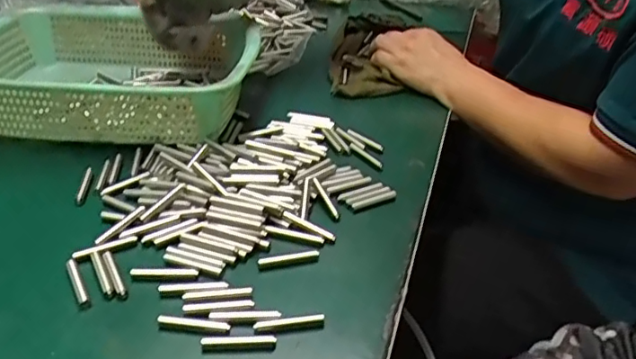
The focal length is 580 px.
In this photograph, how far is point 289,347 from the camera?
37.8 centimetres

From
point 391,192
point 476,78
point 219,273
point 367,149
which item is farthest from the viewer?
point 476,78

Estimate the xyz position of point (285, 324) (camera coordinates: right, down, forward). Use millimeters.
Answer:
(-22, 99, 388)

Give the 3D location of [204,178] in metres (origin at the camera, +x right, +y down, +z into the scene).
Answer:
(-0.099, 0.000, 0.506)

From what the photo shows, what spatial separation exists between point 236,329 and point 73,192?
229mm

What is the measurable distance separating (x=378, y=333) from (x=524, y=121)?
0.34 metres

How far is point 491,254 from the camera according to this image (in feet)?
2.20

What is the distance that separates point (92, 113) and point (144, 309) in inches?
9.24

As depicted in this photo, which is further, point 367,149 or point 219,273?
point 367,149

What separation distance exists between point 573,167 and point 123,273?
0.44 metres

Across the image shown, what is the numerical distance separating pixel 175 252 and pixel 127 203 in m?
0.08

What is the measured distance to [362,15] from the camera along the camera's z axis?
2.998 ft

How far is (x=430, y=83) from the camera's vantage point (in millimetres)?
721

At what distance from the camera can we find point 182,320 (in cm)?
38.7

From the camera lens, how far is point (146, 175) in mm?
532

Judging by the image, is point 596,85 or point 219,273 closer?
point 219,273

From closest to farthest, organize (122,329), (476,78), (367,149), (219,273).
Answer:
1. (122,329)
2. (219,273)
3. (367,149)
4. (476,78)

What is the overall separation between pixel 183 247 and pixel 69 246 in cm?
8.9

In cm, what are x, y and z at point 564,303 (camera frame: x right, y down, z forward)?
(28.1, 14.2, 64.9)

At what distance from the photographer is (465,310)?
2.237 feet

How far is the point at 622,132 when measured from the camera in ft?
1.74

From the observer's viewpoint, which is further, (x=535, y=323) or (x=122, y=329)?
(x=535, y=323)

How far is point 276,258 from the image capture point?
45.0cm
